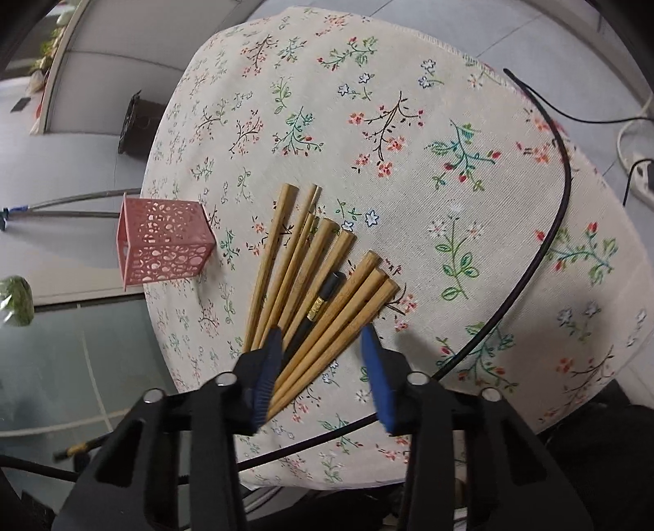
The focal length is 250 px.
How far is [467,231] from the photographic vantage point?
0.383 feet

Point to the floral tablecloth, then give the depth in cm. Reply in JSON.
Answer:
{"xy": [409, 102], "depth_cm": 12.4}

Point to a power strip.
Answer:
[638, 172]

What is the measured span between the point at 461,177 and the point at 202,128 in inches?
11.85

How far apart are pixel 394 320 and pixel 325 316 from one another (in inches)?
1.94

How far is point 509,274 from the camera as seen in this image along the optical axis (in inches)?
4.08

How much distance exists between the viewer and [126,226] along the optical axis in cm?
18.5

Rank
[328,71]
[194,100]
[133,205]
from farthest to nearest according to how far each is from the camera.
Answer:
[194,100], [133,205], [328,71]

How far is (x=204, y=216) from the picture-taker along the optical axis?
0.899 feet

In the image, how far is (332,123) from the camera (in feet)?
0.522

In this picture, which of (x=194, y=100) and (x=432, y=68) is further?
(x=194, y=100)

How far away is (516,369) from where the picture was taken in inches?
3.94

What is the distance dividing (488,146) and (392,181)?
0.203ft

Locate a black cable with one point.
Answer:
(546,245)

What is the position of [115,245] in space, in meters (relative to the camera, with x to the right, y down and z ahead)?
(-0.664, -0.080, 0.603)

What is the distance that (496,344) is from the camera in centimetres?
10.9

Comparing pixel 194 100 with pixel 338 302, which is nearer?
pixel 338 302

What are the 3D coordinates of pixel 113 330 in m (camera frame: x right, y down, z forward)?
(-0.478, 0.138, 0.416)

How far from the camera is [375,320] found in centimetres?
15.5

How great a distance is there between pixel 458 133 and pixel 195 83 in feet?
1.300
